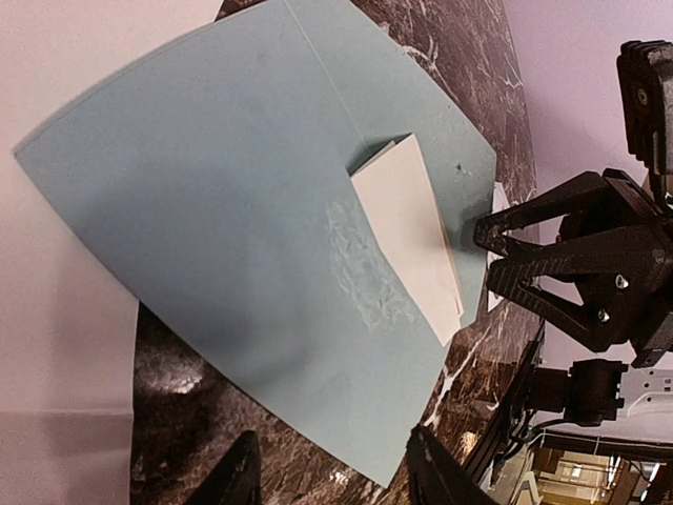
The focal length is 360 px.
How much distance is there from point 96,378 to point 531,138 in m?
0.67

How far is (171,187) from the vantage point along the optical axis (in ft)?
0.29

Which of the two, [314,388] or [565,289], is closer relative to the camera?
[314,388]

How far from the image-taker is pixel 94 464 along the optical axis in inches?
2.71

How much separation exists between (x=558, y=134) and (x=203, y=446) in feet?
2.16

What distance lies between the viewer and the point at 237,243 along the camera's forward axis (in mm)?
106

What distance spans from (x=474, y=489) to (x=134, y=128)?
115mm

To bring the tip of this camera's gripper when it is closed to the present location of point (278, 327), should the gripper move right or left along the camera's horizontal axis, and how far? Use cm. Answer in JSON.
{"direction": "left", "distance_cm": 1.9}

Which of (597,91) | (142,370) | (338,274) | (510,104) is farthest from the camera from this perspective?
(597,91)

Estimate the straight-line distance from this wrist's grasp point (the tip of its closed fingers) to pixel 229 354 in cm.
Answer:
4.1

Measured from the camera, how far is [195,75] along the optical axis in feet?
0.30

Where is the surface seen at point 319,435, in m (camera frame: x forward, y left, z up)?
(0.133, 0.003, -0.073)

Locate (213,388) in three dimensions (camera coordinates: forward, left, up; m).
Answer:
(0.099, 0.034, -0.040)

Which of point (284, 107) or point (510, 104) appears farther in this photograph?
point (510, 104)

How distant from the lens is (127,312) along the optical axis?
0.08 meters

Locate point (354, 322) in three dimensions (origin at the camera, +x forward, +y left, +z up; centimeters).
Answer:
(14.9, -1.1, -2.9)

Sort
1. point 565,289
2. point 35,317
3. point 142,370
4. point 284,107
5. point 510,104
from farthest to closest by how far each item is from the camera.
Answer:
1. point 565,289
2. point 510,104
3. point 284,107
4. point 142,370
5. point 35,317

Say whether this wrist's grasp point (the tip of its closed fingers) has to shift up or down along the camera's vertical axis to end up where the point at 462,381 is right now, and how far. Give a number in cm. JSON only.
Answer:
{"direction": "down", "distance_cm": 4.4}

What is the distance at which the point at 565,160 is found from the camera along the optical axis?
51.2 cm

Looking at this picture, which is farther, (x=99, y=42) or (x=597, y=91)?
(x=597, y=91)

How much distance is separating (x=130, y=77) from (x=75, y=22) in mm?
23

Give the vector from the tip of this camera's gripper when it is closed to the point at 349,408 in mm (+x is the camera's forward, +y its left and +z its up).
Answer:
(55, -7, -13)

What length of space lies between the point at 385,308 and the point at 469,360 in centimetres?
14.1

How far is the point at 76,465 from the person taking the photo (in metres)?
0.07

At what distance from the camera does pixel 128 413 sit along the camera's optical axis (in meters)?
0.08

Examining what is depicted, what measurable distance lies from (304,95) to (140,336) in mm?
99

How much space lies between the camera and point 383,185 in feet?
0.52
